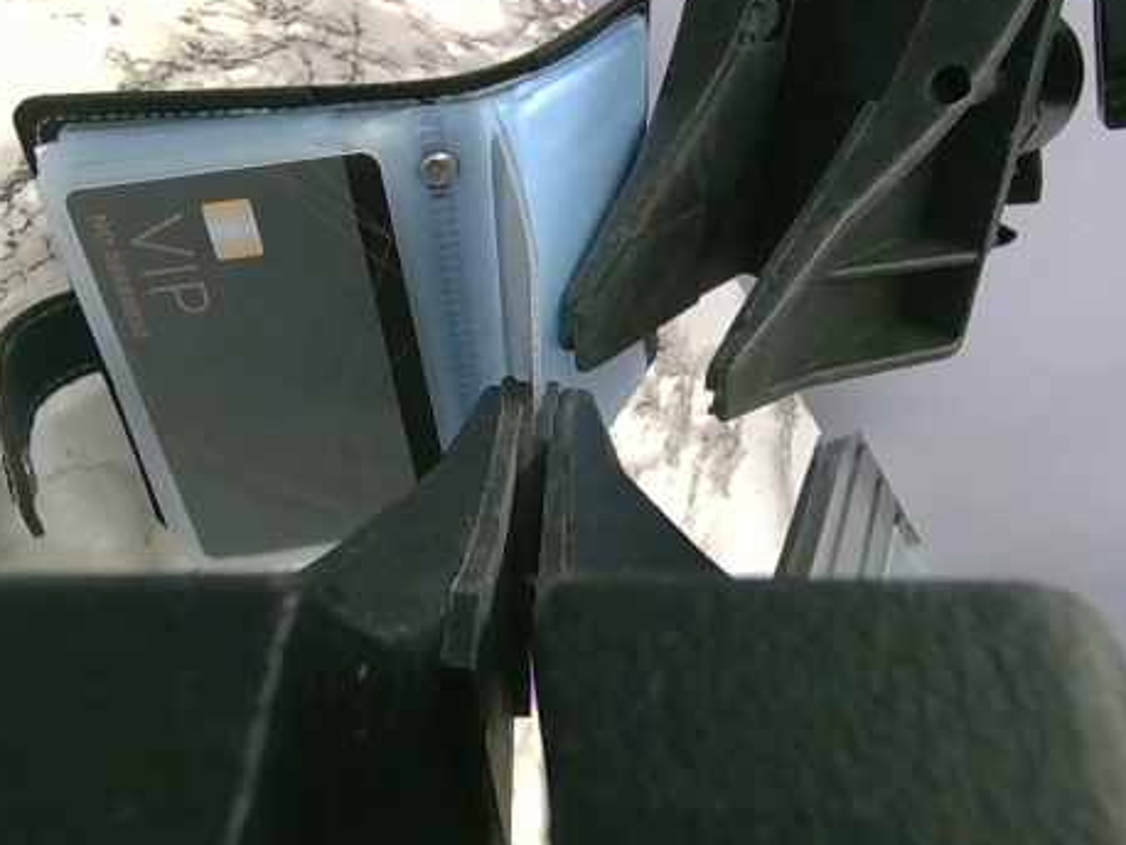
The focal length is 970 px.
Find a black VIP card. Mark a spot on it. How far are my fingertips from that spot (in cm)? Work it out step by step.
Where the fingertips would meet: pixel (542, 411), depth ≈ 14.9 cm
Black VIP card: pixel (251, 283), depth ≈ 17.6 cm
Forward = object depth - fingertip depth = 17.6 - 14.9 = 2.7 cm
Right of the fingertips ≈ -5.4 cm
Down from the fingertips ≈ -2.0 cm
Total distance = √(forward² + right² + down²) = √(2.7² + (-5.4)² + (-2.0)²) = 6.4 cm
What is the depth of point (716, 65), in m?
0.221
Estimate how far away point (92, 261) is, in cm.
17.2
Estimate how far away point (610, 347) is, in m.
0.211
